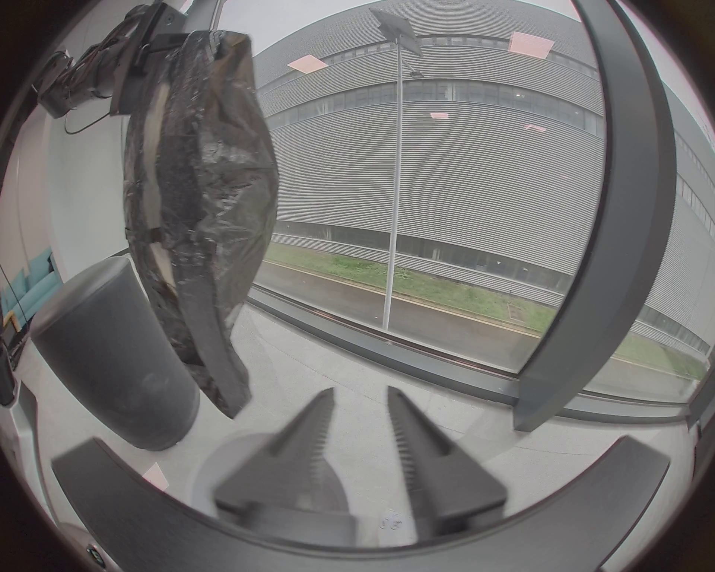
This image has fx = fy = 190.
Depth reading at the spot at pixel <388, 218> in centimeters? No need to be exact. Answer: 47
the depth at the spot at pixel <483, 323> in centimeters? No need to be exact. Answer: 47
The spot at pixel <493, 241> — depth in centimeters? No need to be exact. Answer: 37
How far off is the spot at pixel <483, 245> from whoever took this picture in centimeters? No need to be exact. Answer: 39
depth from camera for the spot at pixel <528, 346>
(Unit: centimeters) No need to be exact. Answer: 42
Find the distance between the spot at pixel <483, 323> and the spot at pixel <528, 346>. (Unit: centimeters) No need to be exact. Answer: 16
